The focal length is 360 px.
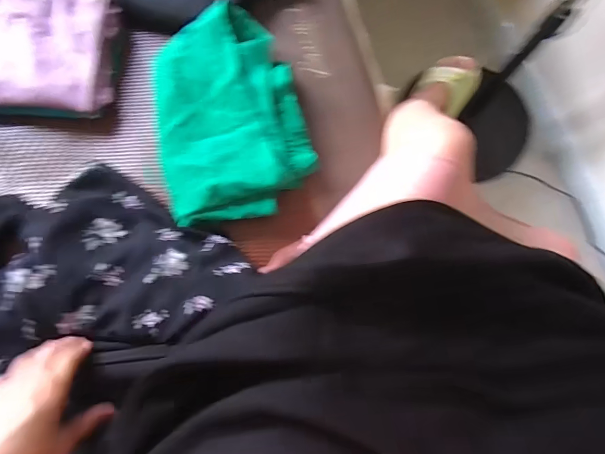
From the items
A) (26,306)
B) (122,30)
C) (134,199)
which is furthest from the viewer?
(122,30)

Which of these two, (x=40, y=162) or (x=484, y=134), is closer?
(x=40, y=162)

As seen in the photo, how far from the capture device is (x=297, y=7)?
0.50 meters

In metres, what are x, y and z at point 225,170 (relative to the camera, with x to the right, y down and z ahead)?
(-0.091, -0.066, 0.418)

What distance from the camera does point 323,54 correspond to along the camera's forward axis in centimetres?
49.6

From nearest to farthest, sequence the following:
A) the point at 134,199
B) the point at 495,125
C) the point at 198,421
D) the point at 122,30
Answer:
the point at 198,421 < the point at 134,199 < the point at 122,30 < the point at 495,125

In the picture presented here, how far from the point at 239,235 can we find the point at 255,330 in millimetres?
158

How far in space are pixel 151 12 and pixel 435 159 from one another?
0.41 meters

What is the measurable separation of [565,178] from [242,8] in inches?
37.66

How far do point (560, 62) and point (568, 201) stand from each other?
1.161 ft

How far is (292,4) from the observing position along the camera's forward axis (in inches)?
19.76

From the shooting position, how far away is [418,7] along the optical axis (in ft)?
3.65

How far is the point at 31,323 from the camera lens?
1.174 ft

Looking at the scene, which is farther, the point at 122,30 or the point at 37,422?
the point at 122,30

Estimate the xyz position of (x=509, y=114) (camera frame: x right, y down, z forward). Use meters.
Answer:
(0.555, -0.303, 1.014)

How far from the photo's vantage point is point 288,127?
0.43 metres

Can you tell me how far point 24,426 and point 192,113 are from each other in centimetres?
35.1

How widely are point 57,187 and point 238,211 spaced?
0.24 metres

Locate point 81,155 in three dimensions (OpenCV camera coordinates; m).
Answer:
(-0.289, -0.094, 0.456)

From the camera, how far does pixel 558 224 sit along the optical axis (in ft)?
3.34

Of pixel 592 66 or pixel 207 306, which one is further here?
pixel 592 66

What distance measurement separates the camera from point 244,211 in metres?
0.42

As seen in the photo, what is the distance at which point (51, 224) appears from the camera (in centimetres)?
38.7
